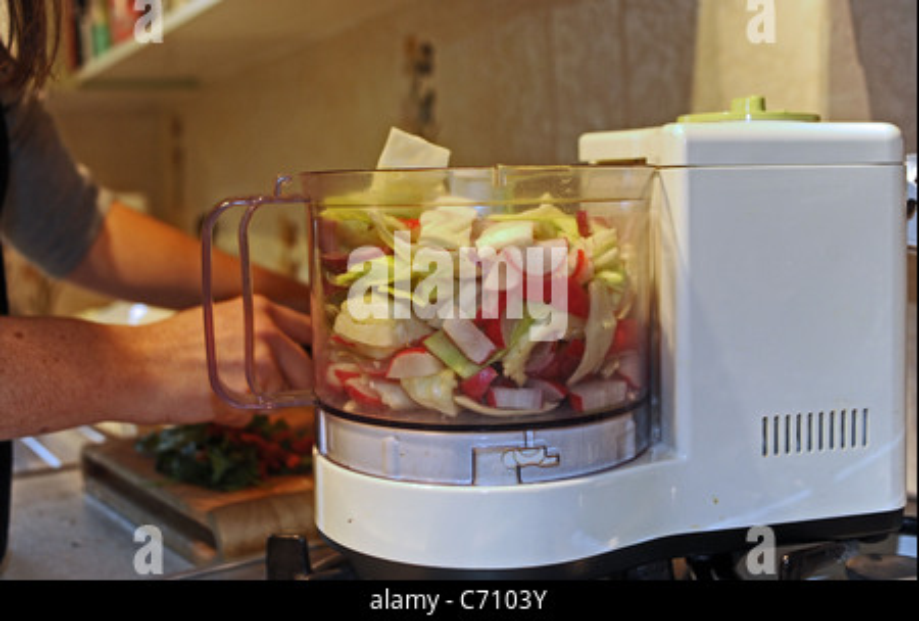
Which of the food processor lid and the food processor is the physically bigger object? the food processor
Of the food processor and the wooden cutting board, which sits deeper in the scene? the wooden cutting board
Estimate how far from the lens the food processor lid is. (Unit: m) 0.900m
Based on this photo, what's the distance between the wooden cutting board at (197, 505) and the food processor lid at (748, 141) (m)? 0.501m
